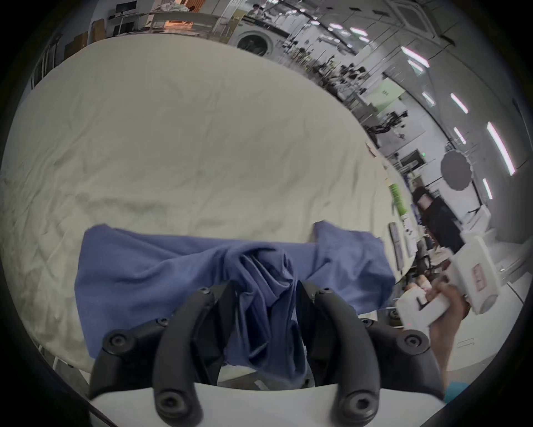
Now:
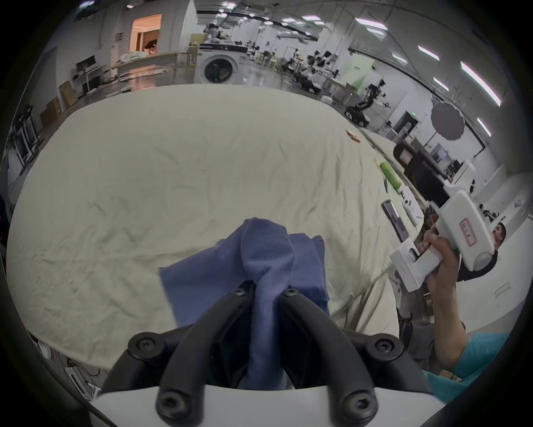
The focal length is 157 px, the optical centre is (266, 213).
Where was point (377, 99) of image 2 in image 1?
[395, 128]
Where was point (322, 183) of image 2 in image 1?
[340, 178]
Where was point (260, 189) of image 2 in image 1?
[273, 156]
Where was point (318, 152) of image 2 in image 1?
[339, 147]
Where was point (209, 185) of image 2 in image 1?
[211, 129]
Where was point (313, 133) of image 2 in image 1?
[337, 129]
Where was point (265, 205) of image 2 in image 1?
[276, 178]
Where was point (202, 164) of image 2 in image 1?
[210, 106]
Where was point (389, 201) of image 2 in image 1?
[394, 224]
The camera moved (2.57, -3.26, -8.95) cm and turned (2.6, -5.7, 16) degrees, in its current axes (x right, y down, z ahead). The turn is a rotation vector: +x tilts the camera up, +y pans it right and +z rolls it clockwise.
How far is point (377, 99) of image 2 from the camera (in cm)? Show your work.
In image 1: (395, 128)
Lens distortion: too large to triangulate
Depth by eye ~ 272.2 cm
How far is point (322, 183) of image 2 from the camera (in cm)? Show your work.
In image 1: (340, 178)
Lens distortion: too large to triangulate
Depth by eye ~ 42.2 cm
